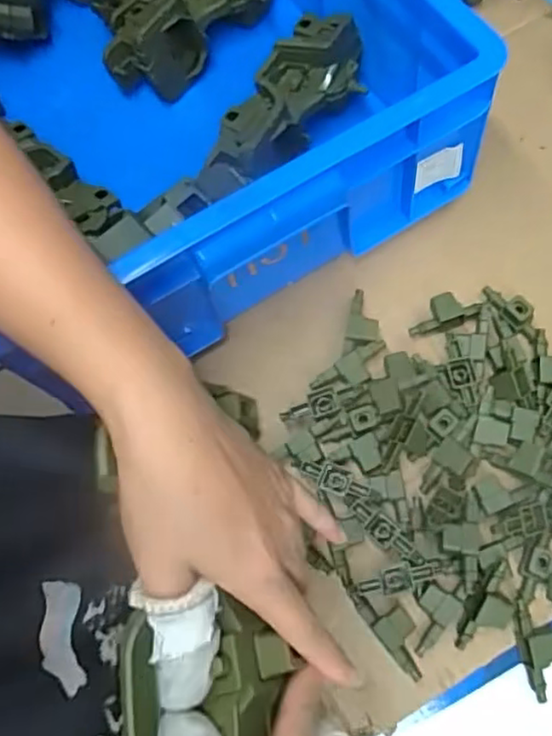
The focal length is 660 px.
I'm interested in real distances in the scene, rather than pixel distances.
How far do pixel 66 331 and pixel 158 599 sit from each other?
4.29 inches

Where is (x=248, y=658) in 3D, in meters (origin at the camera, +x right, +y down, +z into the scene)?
(-0.010, 0.123, 0.287)

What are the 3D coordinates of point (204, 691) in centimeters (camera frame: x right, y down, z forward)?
(-2.7, 12.7, 26.8)

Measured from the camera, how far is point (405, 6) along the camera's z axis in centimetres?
49.3

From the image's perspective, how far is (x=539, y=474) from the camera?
45.9 cm

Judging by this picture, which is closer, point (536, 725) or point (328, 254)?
point (536, 725)

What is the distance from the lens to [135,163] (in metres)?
0.809

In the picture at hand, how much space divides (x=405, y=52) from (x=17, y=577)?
1.568 ft

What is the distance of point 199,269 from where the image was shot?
44.1 centimetres

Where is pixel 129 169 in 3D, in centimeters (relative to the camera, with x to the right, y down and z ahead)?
(-17.4, -24.1, 81.2)

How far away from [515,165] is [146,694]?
516 mm

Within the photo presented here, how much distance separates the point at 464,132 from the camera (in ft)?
1.611

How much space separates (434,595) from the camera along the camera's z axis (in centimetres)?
45.3

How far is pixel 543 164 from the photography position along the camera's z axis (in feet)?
1.903

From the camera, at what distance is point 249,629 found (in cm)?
29.2

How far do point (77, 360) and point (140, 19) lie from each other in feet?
1.517

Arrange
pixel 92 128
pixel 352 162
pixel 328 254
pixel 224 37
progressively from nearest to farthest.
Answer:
1. pixel 352 162
2. pixel 328 254
3. pixel 224 37
4. pixel 92 128

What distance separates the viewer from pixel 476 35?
0.436 meters

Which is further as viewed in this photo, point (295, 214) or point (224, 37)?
point (224, 37)

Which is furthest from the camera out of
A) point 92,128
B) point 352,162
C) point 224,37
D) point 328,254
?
point 92,128

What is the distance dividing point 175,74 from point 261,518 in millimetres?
487

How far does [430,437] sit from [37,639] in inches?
12.78
